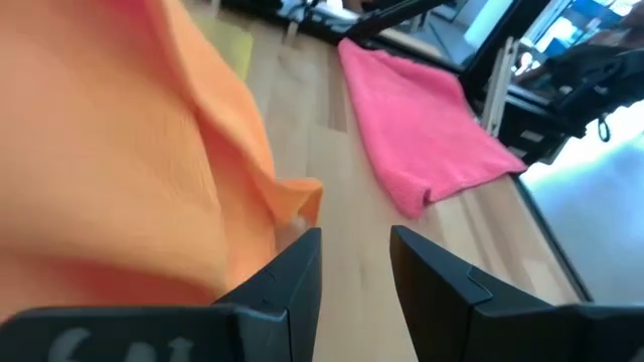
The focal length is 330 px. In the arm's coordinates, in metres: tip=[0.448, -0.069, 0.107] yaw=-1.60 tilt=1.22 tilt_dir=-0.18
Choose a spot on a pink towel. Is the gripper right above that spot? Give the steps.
Pink towel: at (437, 156)
Going straight down, the gripper lands at: (271, 359)
Offset right in the image ≈ 0.160 m
Offset up in the image ≈ 0.232 m
Image right, in the arm's axes = (cos(yaw), sin(yaw)) = (cos(-1.60), sin(-1.60)) = (-0.029, -1.000)
Image up, in the arm's axes = (-sin(yaw), cos(yaw)) = (1.000, -0.029)
Move = offset right · image right + offset up · image up = 0.160 · (-0.029, -1.000) + 0.232 · (1.000, -0.029) = (0.227, -0.167) m
Goal = tip + move = (0.448, -0.069) + (0.227, -0.167) = (0.675, -0.236) m
Length of the move = √(0.227² + (-0.167)²) = 0.282 m
Lined up (within 0.02 m)? 0.282 ≥ 0.02, so no
